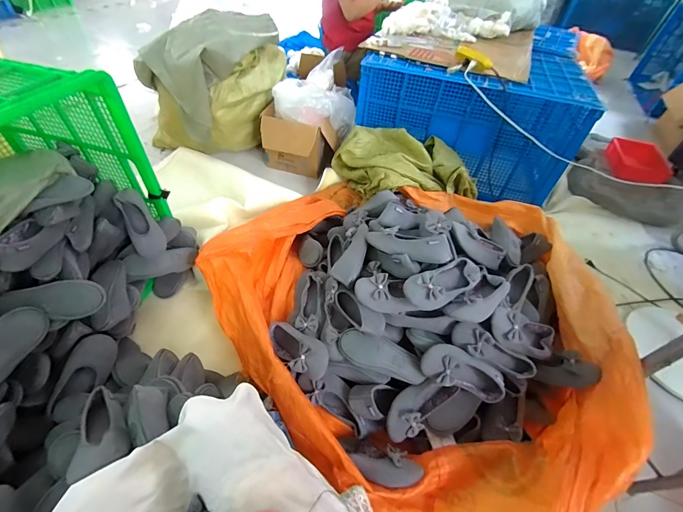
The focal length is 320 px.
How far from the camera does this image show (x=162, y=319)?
1099mm

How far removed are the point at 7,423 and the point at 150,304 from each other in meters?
0.468

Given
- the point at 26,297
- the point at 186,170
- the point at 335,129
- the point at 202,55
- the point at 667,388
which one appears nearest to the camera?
the point at 26,297

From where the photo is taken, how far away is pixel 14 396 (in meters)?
0.761

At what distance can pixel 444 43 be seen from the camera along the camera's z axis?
1641 millimetres

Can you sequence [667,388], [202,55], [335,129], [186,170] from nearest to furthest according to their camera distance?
[667,388], [202,55], [186,170], [335,129]

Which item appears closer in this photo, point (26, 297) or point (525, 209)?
point (26, 297)

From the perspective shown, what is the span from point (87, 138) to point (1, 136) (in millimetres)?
314

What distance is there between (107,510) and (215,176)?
4.123 feet

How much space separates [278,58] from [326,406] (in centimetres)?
164.4

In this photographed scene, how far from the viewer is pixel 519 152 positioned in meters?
1.502

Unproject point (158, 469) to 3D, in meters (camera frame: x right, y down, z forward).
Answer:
(-0.281, 0.328, 0.494)

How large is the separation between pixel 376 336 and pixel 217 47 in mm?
1292

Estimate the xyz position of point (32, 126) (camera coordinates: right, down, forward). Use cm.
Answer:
(-93.7, -39.2, 97.5)

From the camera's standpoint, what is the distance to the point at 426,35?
1684 mm

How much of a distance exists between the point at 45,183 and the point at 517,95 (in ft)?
5.548

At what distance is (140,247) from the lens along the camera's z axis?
1.023 meters

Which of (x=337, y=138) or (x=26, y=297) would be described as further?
(x=337, y=138)

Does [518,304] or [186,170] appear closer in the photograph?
[518,304]

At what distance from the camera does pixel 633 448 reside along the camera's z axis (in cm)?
61.5

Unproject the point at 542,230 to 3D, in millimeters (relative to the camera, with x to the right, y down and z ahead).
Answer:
(747, -95, 1194)

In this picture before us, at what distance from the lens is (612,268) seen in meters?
1.497

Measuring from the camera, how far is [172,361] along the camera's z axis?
849 mm
